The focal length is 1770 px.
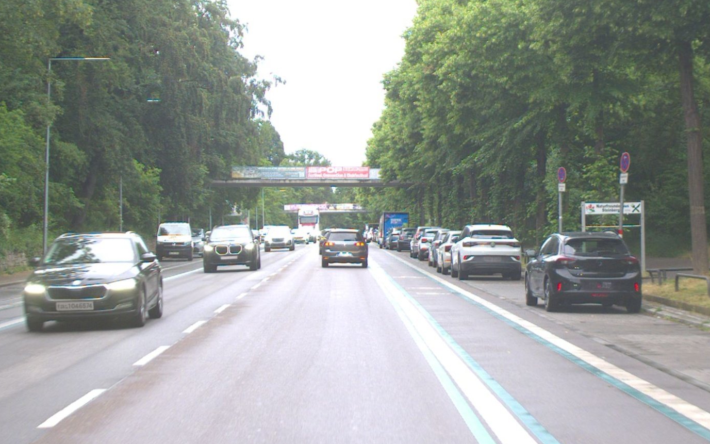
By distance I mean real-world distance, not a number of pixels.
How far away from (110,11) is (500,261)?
22.8 metres

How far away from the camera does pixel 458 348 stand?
22314 millimetres

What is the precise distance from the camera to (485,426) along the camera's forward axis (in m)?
13.6

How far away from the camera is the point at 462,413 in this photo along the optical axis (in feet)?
47.0

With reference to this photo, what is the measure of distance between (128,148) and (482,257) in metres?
29.8

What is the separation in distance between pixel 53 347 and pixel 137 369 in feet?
14.5

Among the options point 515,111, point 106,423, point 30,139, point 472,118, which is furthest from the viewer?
point 472,118

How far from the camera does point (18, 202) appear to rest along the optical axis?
61.1 m

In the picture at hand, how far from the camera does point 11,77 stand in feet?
208

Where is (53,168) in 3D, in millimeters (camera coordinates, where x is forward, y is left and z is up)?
(65877, 11212, 1970)

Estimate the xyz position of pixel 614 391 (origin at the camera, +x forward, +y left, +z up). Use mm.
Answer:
(16837, -2482, -1610)

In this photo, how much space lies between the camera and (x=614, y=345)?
23237 mm

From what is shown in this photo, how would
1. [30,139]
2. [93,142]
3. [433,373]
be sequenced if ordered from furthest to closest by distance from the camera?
[93,142]
[30,139]
[433,373]

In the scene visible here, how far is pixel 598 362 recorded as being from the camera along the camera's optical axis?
20471mm

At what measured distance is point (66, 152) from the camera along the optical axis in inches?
2699

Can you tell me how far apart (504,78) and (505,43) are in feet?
28.3

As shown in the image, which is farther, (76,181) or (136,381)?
(76,181)

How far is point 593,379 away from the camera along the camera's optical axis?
17746 millimetres

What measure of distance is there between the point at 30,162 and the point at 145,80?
17461mm

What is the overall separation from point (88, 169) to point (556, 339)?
5286cm

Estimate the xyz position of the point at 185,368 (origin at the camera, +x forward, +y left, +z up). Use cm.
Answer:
(1873, 180, -155)

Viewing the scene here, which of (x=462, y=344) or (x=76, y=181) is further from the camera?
(x=76, y=181)
